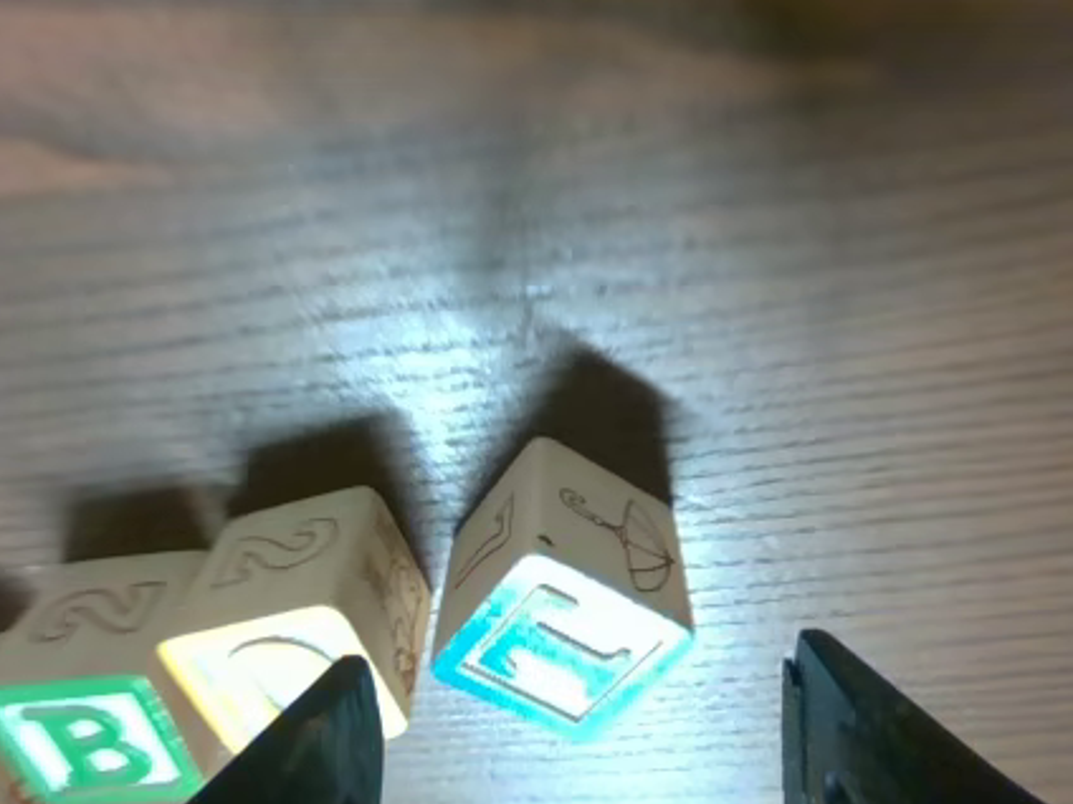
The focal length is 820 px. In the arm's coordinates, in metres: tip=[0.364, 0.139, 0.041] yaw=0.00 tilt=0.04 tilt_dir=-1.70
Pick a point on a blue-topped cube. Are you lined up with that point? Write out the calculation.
Blue-topped cube: pixel (563, 620)
Spot straight below the gripper: (565, 581)
Offset right in the picture ~ 0.000 m
Offset up in the picture ~ -0.007 m
Picture right, in the arm's axes = (cos(yaw), sin(yaw)) = (cos(0.00), sin(0.00)) = (1.000, 0.000)
Picture up, in the arm's axes = (-sin(yaw), cos(yaw)) = (0.000, 1.000)
Move = offset right * picture right + offset up * picture up = 0.000 * (1.000, 0.000) + (-0.007) * (0.000, 1.000) = (0.000, -0.007) m
New position = tip + move = (0.364, 0.139) + (0.000, -0.007) = (0.364, 0.132) m
Length of the move = sqrt(0.000**2 + (-0.007)**2) = 0.007 m
Lined up (within 0.02 m)? 0.007 < 0.02, so yes
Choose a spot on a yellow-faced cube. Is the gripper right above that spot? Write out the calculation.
Yellow-faced cube: pixel (310, 595)
Spot straight below the gripper: (565, 581)
Offset right in the picture ~ -0.038 m
Offset up in the picture ~ -0.005 m
Picture right, in the arm's axes = (cos(yaw), sin(yaw)) = (cos(0.00), sin(0.00)) = (1.000, 0.000)
Picture up, in the arm's axes = (-sin(yaw), cos(yaw)) = (0.000, 1.000)
Move = offset right * picture right + offset up * picture up = -0.038 * (1.000, 0.000) + (-0.005) * (0.000, 1.000) = (-0.038, -0.005) m
New position = tip + move = (0.364, 0.139) + (-0.038, -0.005) = (0.326, 0.134) m
Length of the move = sqrt((-0.038)**2 + (-0.005)**2) = 0.038 m
Lined up (within 0.02 m)? 0.038 >= 0.02, so no
